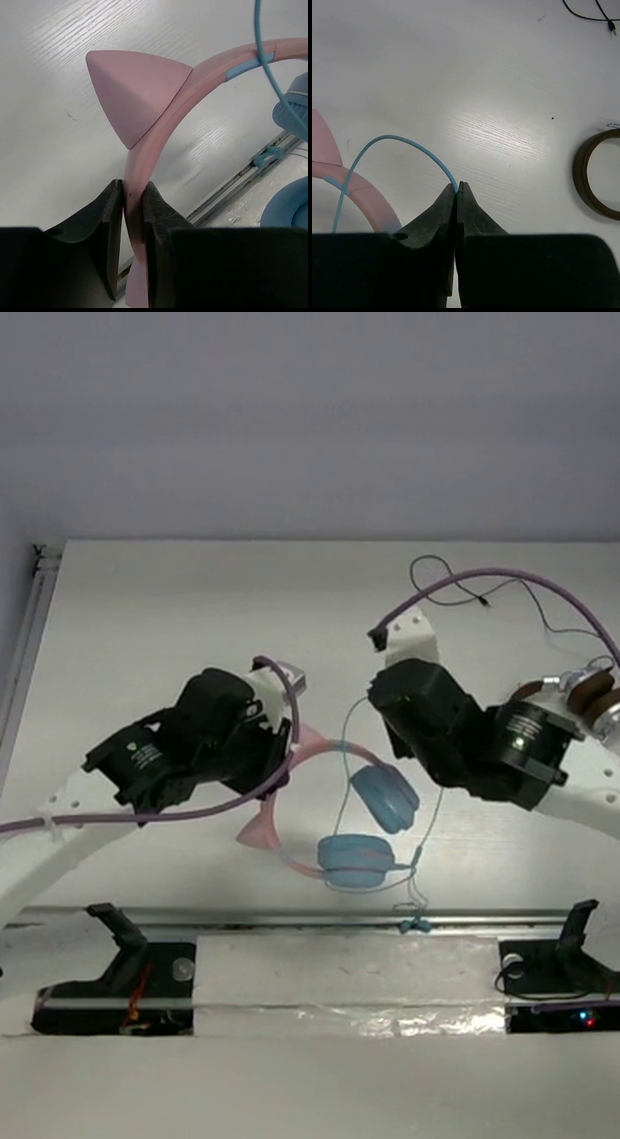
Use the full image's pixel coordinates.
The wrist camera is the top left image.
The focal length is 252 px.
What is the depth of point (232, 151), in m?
0.340
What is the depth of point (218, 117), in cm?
33.0
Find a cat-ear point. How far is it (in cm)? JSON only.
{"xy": [131, 90], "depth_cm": 11.4}
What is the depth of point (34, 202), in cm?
28.9
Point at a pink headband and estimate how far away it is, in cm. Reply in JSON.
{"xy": [192, 83], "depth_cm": 11.4}
